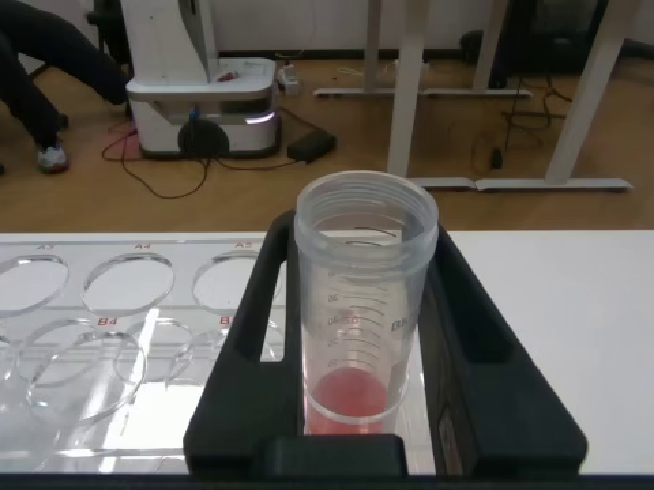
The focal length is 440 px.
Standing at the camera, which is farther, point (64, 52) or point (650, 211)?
point (64, 52)

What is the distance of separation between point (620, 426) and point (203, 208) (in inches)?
58.32

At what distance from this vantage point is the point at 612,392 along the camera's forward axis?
0.193 metres

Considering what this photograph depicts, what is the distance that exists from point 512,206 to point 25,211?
68.15 inches

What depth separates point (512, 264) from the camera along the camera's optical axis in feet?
0.837

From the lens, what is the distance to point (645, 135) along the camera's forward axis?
205.0 centimetres

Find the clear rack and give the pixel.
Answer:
[52, 339]

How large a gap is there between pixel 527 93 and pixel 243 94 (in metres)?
1.647

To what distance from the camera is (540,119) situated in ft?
7.171

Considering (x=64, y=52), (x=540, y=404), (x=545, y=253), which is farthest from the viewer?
(x=64, y=52)

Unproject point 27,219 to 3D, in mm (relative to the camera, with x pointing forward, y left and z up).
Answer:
(1479, 1027, 87)

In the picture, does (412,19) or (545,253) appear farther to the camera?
(412,19)

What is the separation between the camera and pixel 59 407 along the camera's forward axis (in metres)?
0.177

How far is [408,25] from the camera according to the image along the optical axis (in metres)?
1.302

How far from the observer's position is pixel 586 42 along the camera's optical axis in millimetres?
2623

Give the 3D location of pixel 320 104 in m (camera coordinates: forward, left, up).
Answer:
(2.298, 0.033, 0.737)

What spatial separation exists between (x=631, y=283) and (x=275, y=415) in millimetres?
243

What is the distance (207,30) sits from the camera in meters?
1.680
